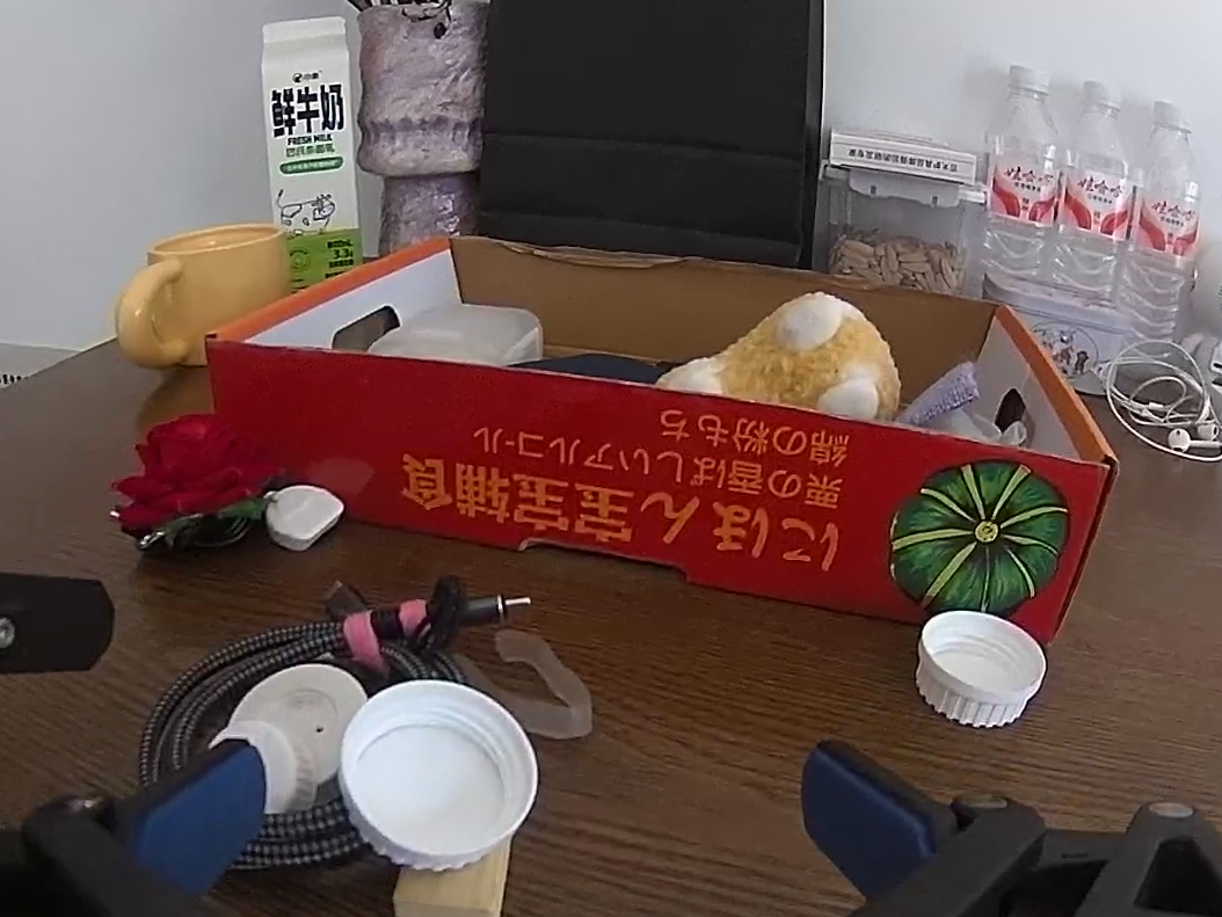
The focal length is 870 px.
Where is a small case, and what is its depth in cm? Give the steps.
Location: (306, 515)
Edge pixels: (265, 530), (341, 501)
Size in the image = sqrt((341 - 265)^2 + (530 - 501)^2) = 81 px
True size ≈ 3.1 cm
Distance from the camera = focal length * true size / size in the image = 870 * 3.1 / 81 = 33.3 cm
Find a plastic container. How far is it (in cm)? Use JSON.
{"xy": [457, 335], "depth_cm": 39.8}
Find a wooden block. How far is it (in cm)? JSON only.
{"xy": [451, 897], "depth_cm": 16.8}
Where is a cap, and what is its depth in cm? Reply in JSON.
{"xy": [979, 666], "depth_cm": 23.6}
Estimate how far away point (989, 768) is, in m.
0.212
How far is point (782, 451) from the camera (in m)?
0.255
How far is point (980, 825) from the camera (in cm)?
8.1
